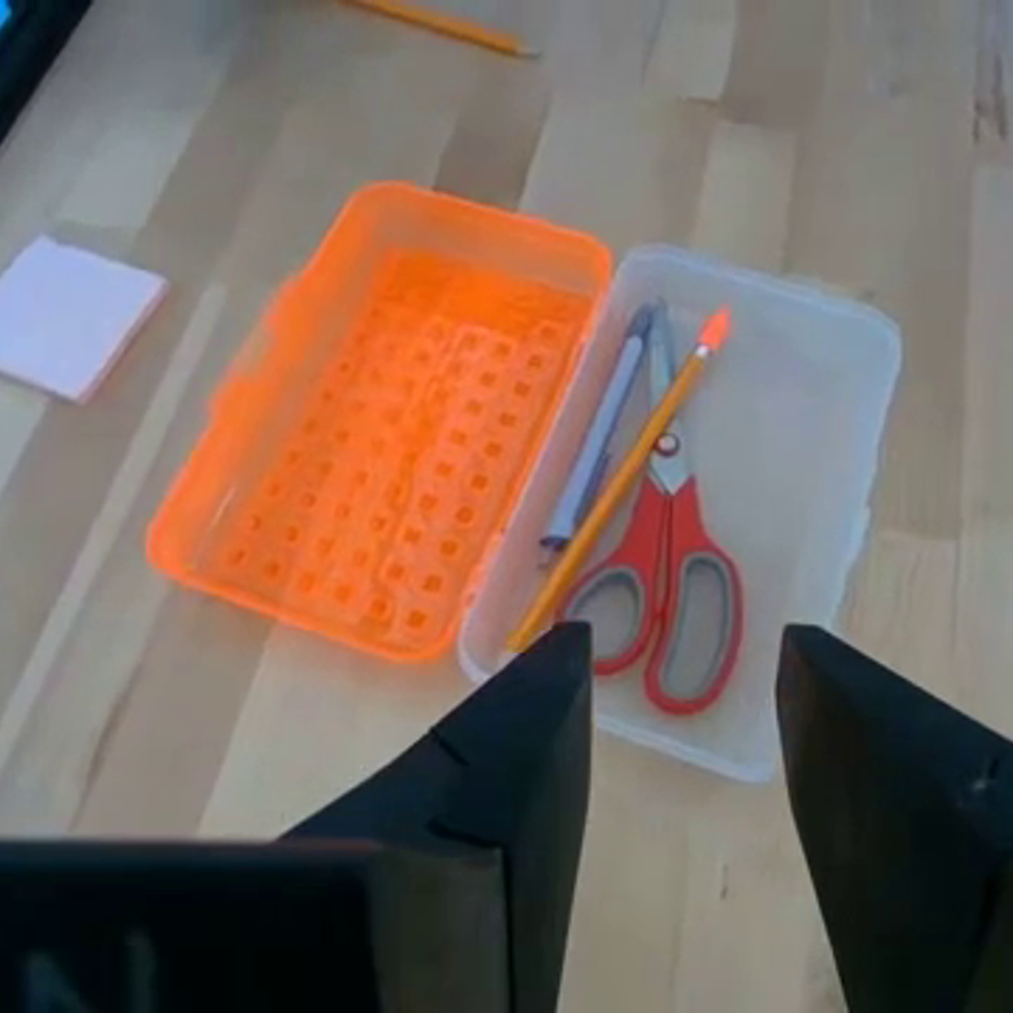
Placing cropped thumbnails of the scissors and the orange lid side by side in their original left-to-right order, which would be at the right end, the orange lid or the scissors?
The scissors.
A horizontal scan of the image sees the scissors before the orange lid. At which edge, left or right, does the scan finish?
Left.
